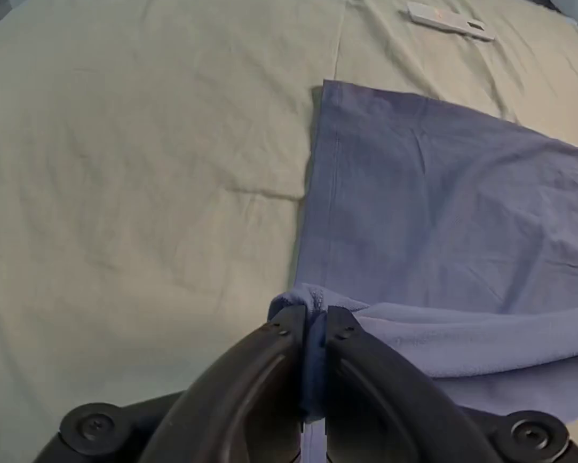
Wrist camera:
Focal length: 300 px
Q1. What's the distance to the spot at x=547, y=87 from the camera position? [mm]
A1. 302mm

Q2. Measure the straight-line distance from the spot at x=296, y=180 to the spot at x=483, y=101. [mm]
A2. 247mm

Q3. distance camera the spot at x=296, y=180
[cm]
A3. 23.0cm

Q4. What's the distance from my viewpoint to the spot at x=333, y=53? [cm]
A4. 29.8cm

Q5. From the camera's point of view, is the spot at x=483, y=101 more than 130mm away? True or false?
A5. true

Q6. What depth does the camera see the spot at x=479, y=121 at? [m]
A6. 0.262m

